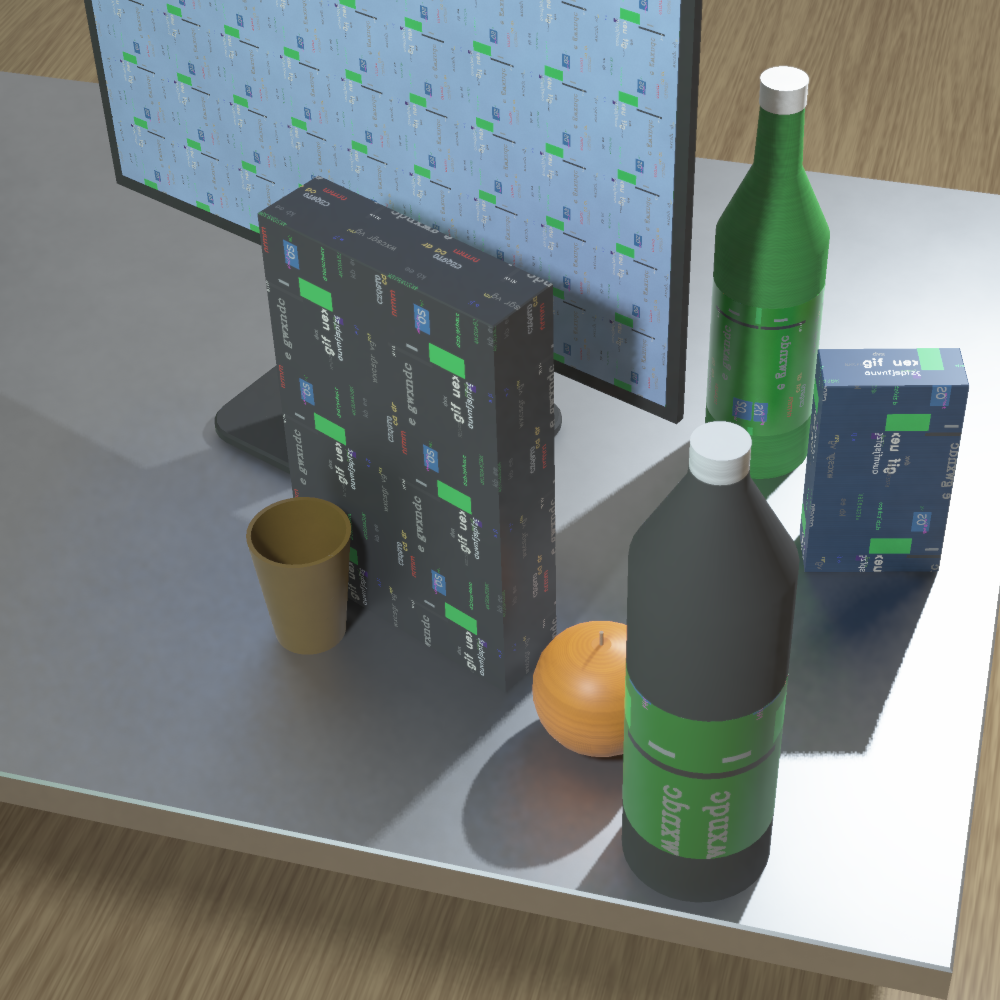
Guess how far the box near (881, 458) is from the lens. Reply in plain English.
1.29 m, roughly.
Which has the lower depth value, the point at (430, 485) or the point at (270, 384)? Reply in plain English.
That would be the point at (430, 485).
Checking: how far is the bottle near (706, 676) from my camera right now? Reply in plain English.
Around 1.03 m.
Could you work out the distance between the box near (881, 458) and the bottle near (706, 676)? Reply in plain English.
~0.32 m
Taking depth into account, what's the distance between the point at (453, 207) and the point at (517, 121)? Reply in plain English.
About 0.10 m.
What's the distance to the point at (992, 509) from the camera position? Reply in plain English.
Roughly 1.40 m from the viewpoint.
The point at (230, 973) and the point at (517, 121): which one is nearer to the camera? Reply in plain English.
The point at (517, 121) is nearer the lens.
